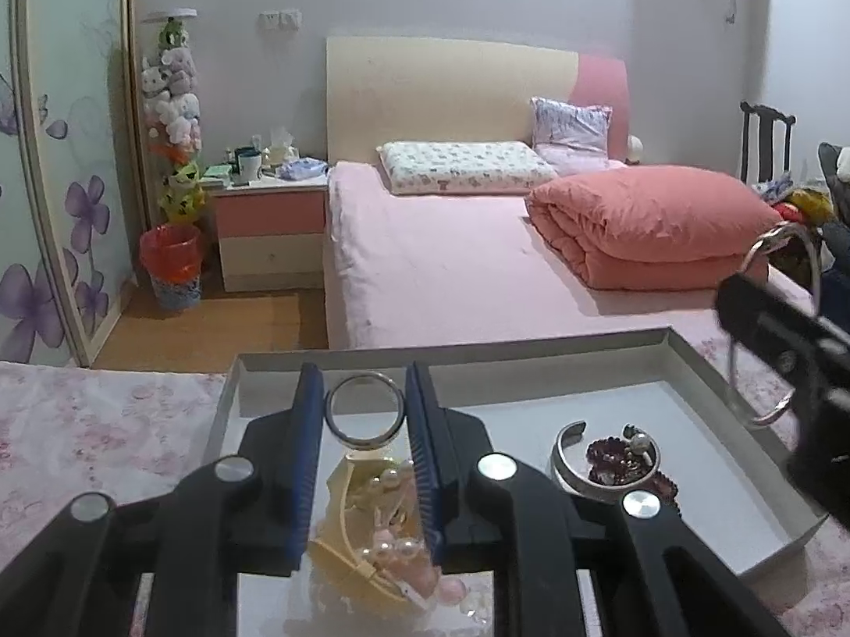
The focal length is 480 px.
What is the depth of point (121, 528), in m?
0.07
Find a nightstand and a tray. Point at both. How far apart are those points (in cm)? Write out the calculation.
Nightstand: at (269, 222), depth ≈ 182.8 cm
Tray: at (646, 377), depth ≈ 30.8 cm
Difference across the image ≈ 62.7 cm
Depth difference = 182.8 - 30.8 = 152.0 cm
Straight-line distance = √(difference across the image² + depth difference²) = √(62.7² + 152.0²) = 164.4 cm
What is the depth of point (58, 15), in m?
1.17
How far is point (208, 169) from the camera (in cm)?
194.0
